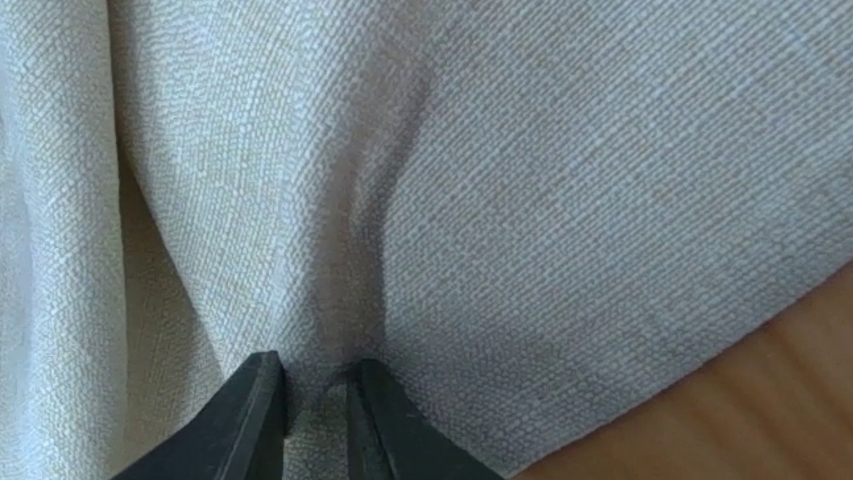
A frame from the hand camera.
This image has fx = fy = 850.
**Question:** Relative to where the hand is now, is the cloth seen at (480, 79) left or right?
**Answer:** Right

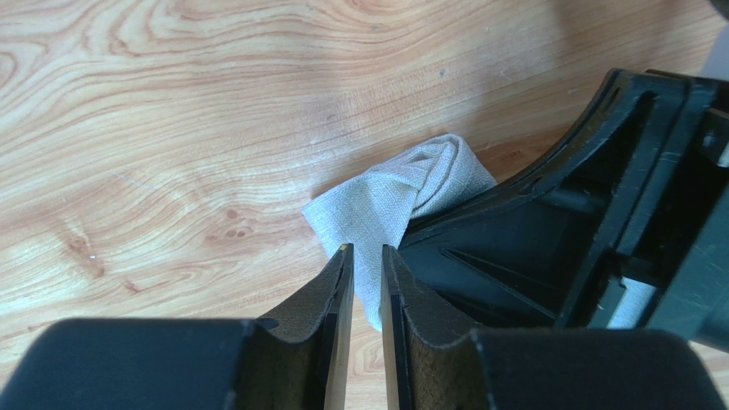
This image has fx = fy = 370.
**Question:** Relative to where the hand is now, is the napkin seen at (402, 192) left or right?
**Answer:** Right

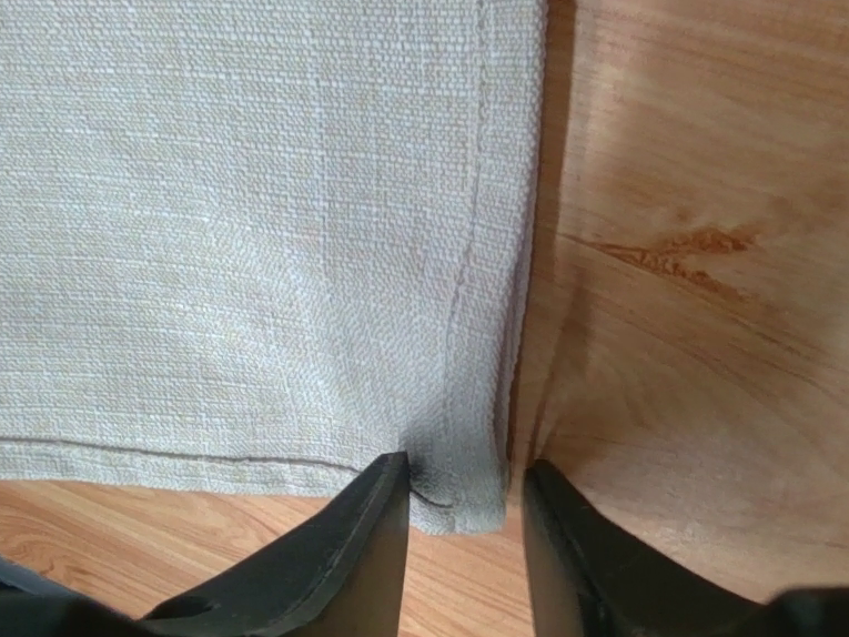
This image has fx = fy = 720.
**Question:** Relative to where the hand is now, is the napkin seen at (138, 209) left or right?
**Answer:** Left

